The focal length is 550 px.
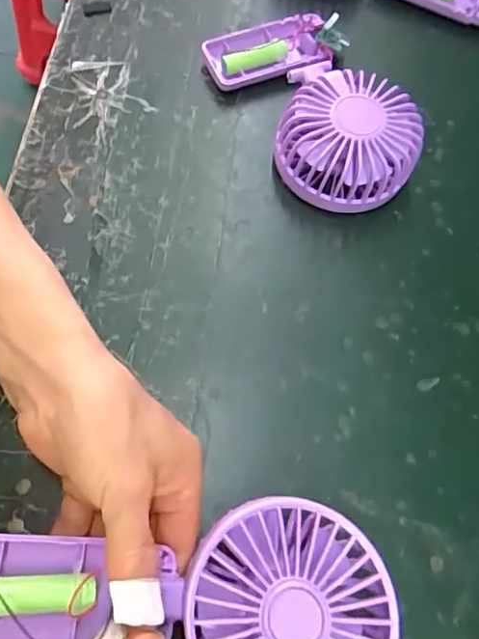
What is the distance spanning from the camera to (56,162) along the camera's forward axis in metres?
0.357

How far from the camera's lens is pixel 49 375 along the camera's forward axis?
0.754ft

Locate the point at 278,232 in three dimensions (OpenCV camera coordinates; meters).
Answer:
(0.023, -0.057, 0.355)

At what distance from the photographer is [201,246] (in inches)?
13.50

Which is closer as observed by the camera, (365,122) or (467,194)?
(365,122)

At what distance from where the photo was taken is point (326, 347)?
1.071ft

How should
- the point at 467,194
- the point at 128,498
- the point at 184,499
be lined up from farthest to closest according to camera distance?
the point at 467,194, the point at 184,499, the point at 128,498

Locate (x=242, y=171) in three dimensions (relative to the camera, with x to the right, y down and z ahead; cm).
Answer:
(0.1, -10.0, 36.5)

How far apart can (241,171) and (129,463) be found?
0.711 ft

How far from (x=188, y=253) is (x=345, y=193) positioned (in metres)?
0.103

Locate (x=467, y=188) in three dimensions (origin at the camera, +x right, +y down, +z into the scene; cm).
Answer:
(14.9, -8.9, 37.9)

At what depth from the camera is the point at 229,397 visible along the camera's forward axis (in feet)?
1.025

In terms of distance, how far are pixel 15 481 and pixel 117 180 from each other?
0.636 ft

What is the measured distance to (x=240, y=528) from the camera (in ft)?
0.797

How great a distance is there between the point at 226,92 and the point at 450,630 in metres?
0.342

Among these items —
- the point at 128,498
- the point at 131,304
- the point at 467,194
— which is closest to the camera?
the point at 128,498

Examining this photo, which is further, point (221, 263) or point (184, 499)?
point (221, 263)

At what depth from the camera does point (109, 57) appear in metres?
0.393

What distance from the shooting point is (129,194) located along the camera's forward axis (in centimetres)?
35.3

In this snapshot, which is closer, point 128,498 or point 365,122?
point 128,498

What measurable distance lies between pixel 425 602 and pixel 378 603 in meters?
0.057

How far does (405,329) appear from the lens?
1.100 feet

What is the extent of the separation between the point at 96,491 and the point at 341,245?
0.216m
